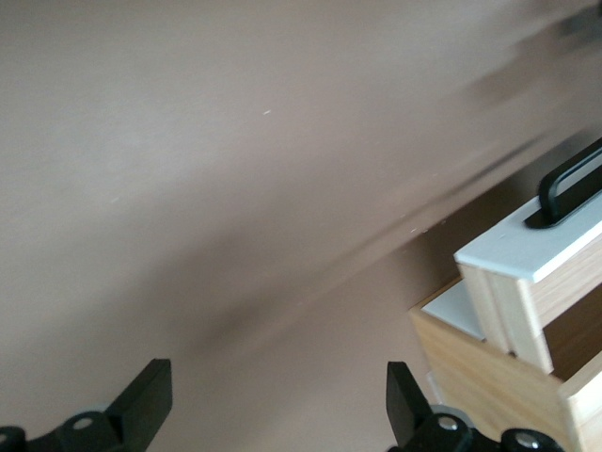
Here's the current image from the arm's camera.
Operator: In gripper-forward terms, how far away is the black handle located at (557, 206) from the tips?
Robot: 6.1 inches
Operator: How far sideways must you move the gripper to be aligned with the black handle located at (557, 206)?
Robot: Right 9.0 inches
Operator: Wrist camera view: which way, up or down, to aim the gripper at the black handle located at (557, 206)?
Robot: Up
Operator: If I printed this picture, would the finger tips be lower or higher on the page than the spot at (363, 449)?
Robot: Higher
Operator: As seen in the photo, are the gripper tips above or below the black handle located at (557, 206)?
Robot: Below
